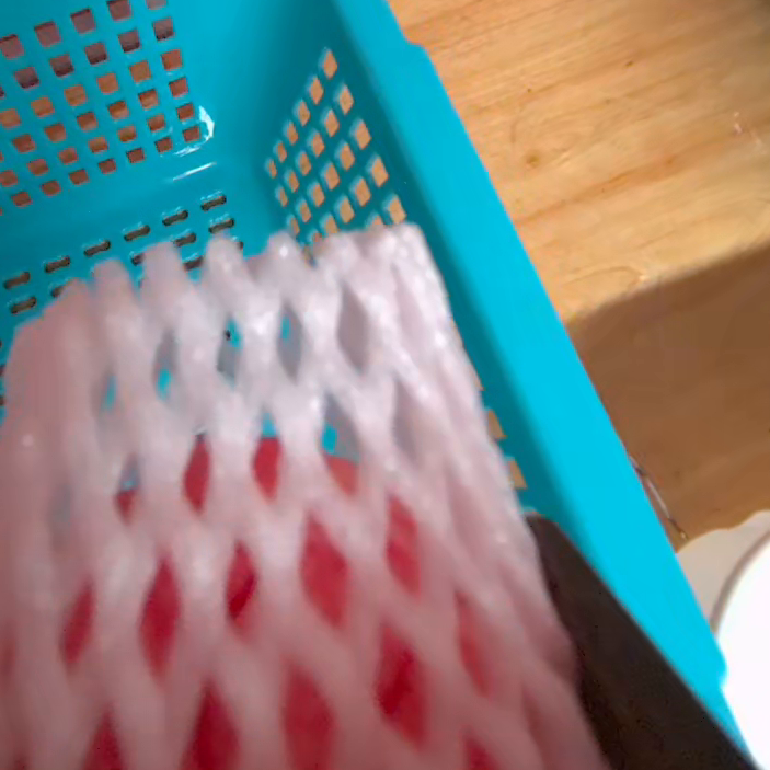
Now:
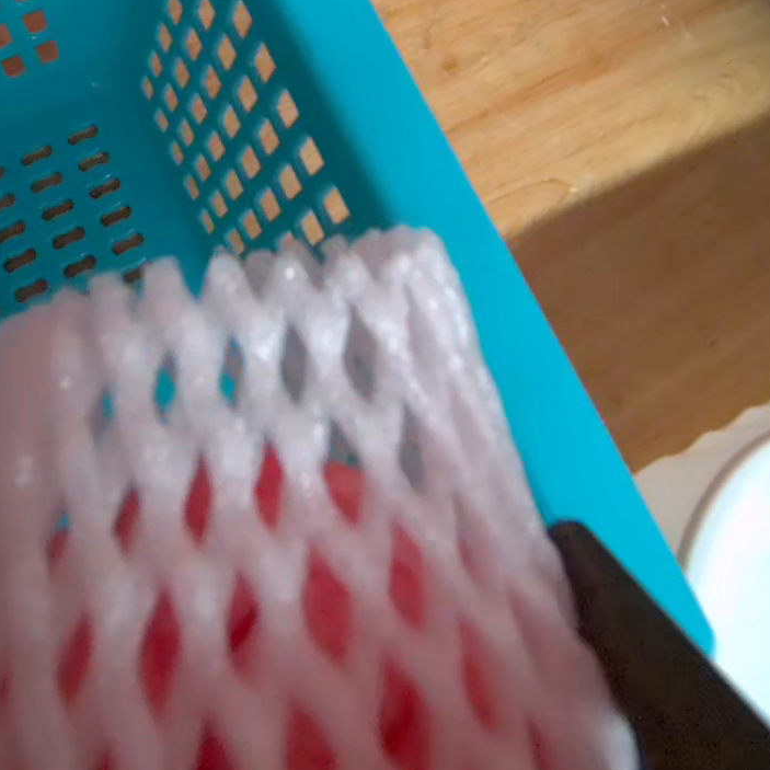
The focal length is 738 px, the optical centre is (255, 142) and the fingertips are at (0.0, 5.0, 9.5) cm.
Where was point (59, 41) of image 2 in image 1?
[202, 126]
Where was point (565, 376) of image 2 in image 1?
[596, 414]
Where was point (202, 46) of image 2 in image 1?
[323, 145]
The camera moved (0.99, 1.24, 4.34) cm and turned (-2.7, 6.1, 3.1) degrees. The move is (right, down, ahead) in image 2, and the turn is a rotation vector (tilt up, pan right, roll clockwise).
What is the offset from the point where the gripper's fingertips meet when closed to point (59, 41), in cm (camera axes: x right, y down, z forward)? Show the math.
In image 1: (202, 126)
Lens distortion: small
With the camera's turn undone = (202, 126) rotated by (2.7, -6.1, -3.1) degrees = (120, 96)
Disparity in x = 120 - 59 = 61 px
Pixels from centre = 120 - 255 = -135 px
Depth = (focal length * move right - pixels from centre * move ahead) / disparity = (738 * 0.99 - (-135) * 4.34) / 61 = (730.62 - (-585.9)) / 61 = 1316.52 / 61 = 21.6 cm
Right of the camera: about -5.7 cm
Down from the camera: about -2.8 cm
From the fingertips = (right, down, depth) - fingertips = (-5.7, -2.8, 21.6) - (0.0, 5.0, 9.5) = (-5.7, -7.8, 12.1) cm
Between the fingers? no
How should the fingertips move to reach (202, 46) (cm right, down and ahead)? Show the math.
In image 1: (323, 145)
Lens distortion: small, but non-square pixels can throw off triangulation
Estimated depth: about 18.3 cm
Right of the camera: about -1.3 cm
Down from the camera: about -2.2 cm
From the fingertips = (right, down, depth) - fingertips = (-1.3, -2.2, 18.3) - (0.0, 5.0, 9.5) = (-1.3, -7.2, 8.8) cm
Between the fingers? no
